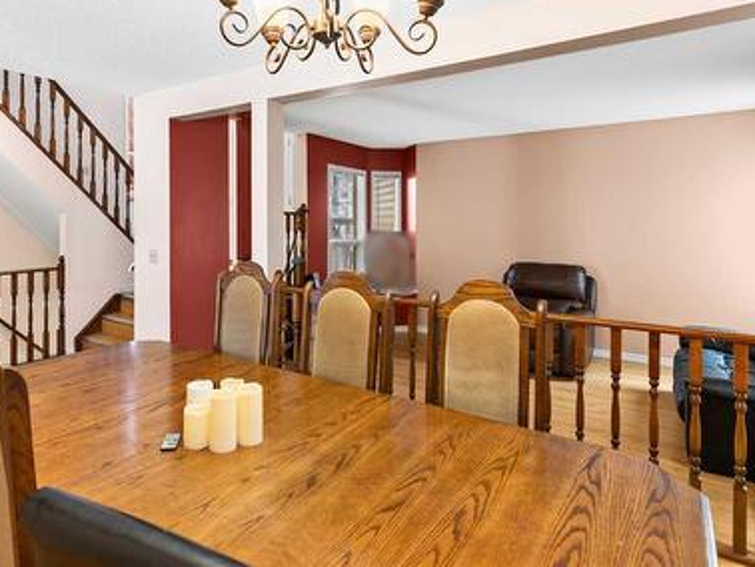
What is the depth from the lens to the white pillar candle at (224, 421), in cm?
138.2
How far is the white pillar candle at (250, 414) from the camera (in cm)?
141.2
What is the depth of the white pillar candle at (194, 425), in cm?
139.6
